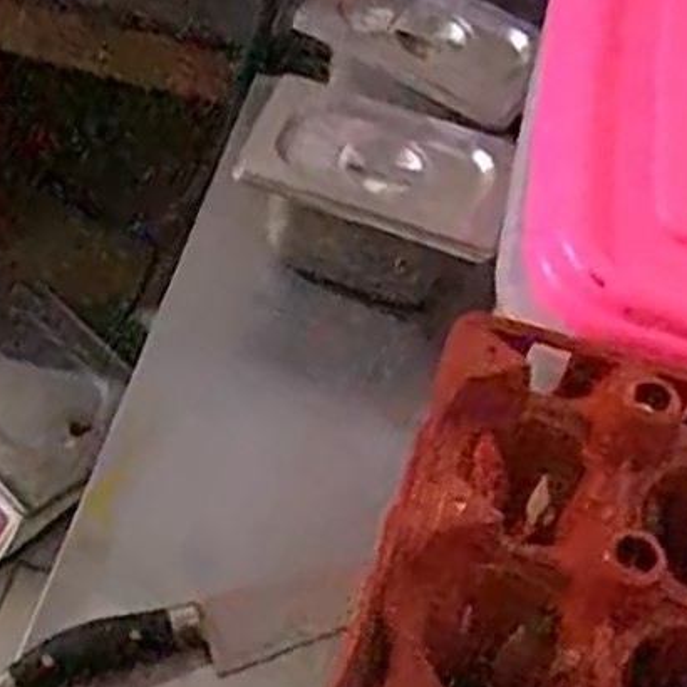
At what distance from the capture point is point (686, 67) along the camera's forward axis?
0.788 meters

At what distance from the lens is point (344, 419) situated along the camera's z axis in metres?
0.918

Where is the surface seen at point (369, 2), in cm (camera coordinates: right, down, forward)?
(1.8, -25.1, 86.4)

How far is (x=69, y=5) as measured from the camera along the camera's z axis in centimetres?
100.7

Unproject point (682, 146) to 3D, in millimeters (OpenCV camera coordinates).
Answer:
(241, -138, 832)

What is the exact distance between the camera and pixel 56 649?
1.990ft

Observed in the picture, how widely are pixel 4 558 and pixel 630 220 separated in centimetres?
76.4

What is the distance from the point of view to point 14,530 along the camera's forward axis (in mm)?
1233

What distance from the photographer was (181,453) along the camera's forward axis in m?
1.003

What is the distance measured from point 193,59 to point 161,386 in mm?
279

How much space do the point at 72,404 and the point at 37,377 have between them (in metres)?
0.067

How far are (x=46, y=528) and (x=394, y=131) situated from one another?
0.671 meters

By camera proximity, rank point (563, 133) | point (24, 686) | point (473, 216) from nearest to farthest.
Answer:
point (24, 686) < point (473, 216) < point (563, 133)

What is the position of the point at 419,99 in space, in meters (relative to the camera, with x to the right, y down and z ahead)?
(0.053, -0.172, 0.822)

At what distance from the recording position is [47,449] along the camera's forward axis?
49.64 inches

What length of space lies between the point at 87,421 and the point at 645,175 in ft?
2.248

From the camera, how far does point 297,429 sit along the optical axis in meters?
0.944

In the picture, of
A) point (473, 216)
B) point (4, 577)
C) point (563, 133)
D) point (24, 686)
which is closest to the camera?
point (24, 686)

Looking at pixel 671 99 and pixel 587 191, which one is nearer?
pixel 671 99

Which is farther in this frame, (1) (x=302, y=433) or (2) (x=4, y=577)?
(2) (x=4, y=577)

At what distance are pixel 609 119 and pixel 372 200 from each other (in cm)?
22.6

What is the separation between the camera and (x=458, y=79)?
841 millimetres
